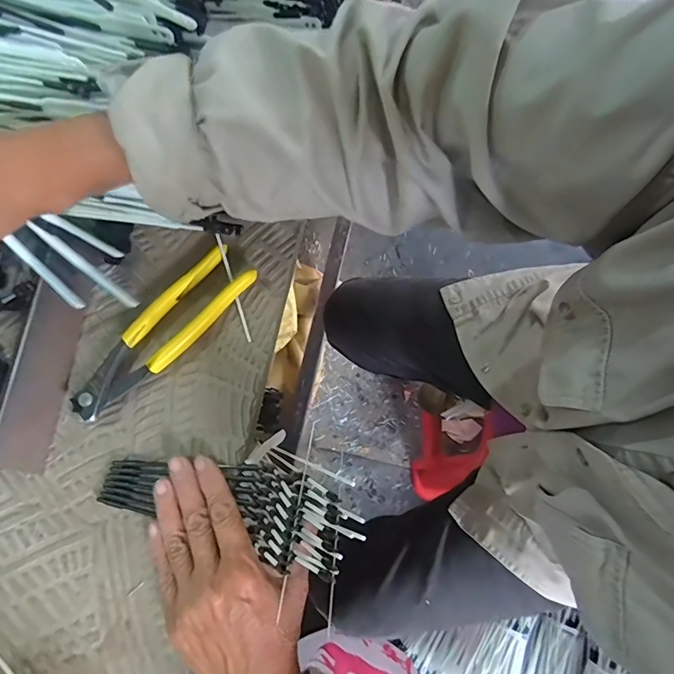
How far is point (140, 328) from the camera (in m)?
0.338
